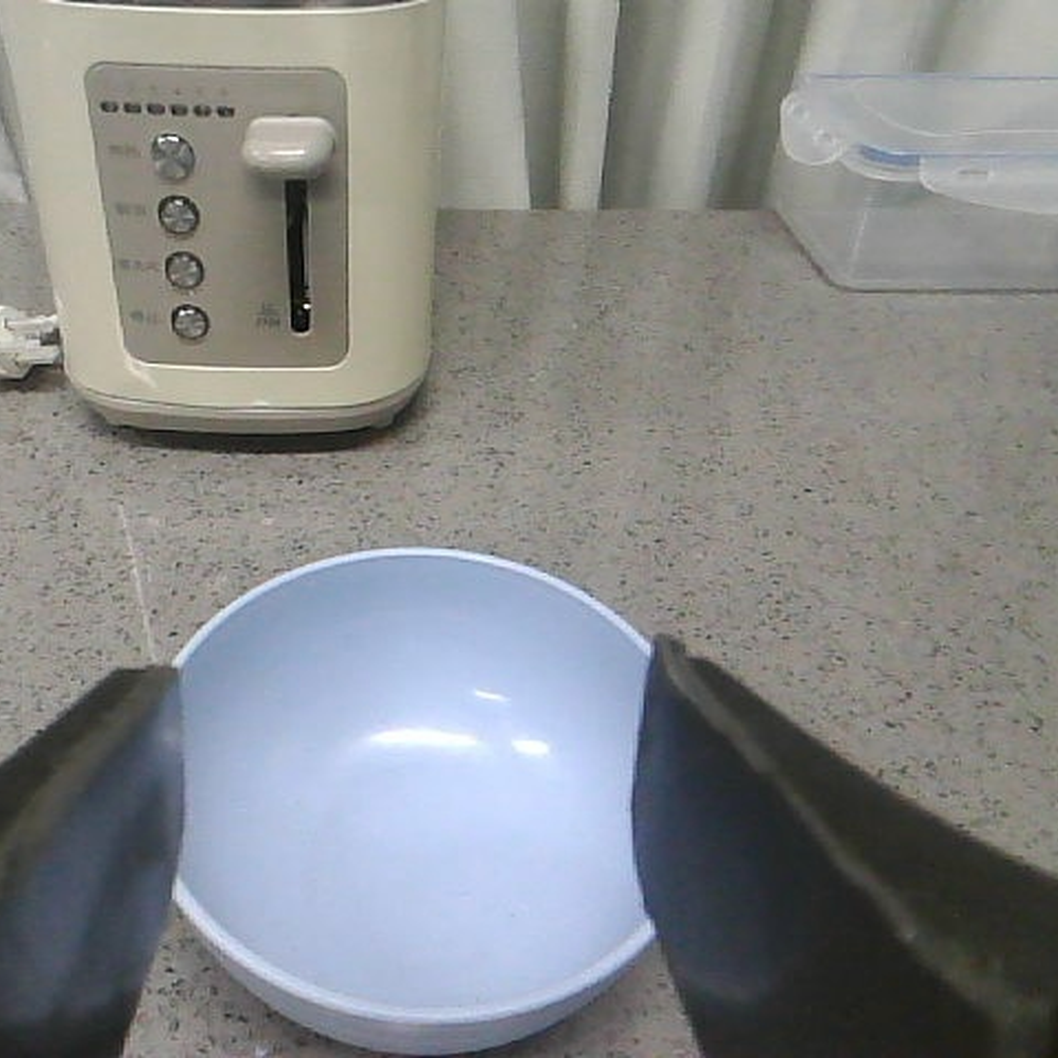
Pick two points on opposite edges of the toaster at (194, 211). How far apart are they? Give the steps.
Real size ≈ 14.2 cm
Edge pixels: (35, 205), (434, 221)
Apparent size = √((434 − 35)² + (221 − 205)²) = 399 px
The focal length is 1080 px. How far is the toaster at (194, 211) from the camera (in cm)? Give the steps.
Distance = focal length × real size ÷ apparent size = 1080 × 14.2 ÷ 399 = 38.4 cm
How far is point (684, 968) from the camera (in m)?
0.100
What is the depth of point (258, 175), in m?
0.363
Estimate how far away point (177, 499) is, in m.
0.417
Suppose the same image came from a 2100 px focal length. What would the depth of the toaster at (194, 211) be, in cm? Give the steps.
Distance = focal length × real size ÷ apparent size = 2100 × 14.2 ÷ 399 = 74.7 cm
